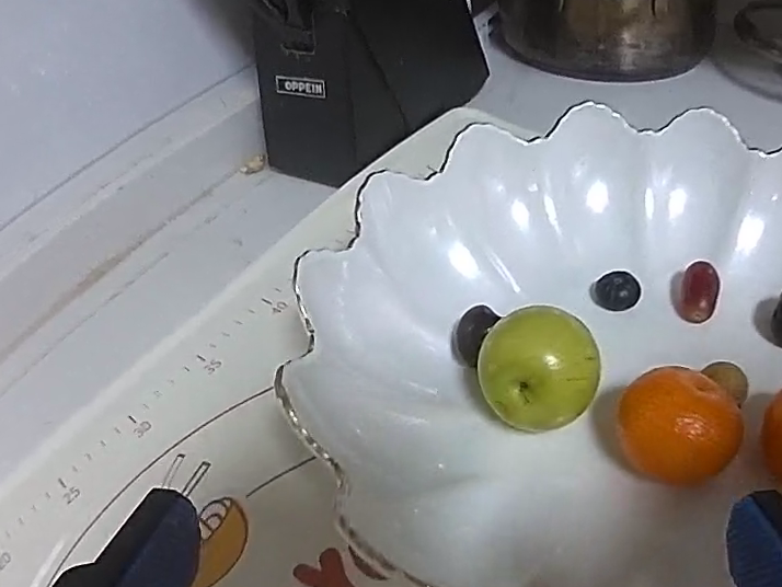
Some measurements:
- Which 3D move takes the white scalloped bowl @ column 595, row 568 to the green apple @ column 540, row 356, stated as camera left/right, up/down and forward/back distances? Measure in cm.
- 1.9cm left / 7.6cm up / 2.2cm forward
- Is a gripper opening of 7cm too small to fit around the green apple? (yes/no)
- no
- Please state whether the green apple is down or up from the black knife block @ column 389, row 55 in the image frame.
- down
- Against the black knife block @ column 389, row 55, is the green apple farther from or nearer to the camera? Reply farther or closer.
- closer
- Which direction, right or left, would a robot push the black knife block @ column 389, row 55 to get it to the white scalloped bowl @ column 595, row 568?
- right
